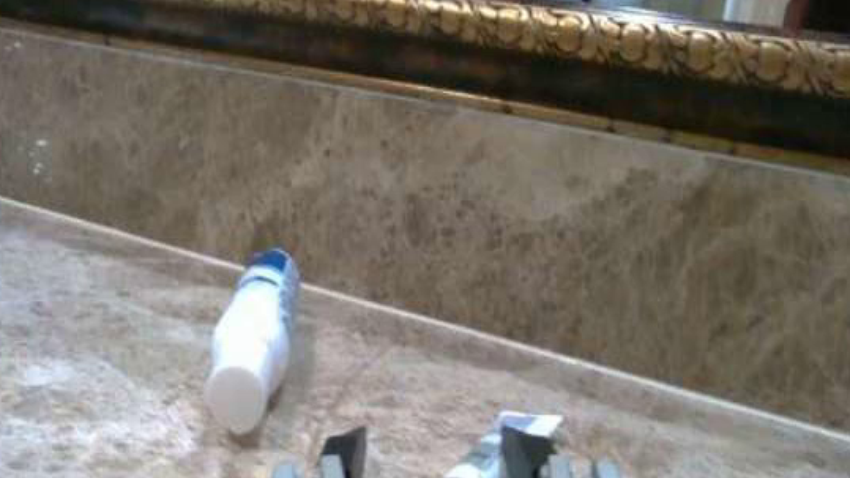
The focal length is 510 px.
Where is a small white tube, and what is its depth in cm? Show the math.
Position in the image: (253, 335)
Opposite edges: (213, 335), (289, 346)
Apparent span = √((289 - 213)² + (346 - 335)²) = 77 px
Actual span ≈ 3.7 cm
Distance = focal length · actual span / apparent span = 510 · 3.7 / 77 = 24.5 cm
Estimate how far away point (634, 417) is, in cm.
31.3
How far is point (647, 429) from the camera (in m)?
0.303
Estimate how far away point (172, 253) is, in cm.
43.7
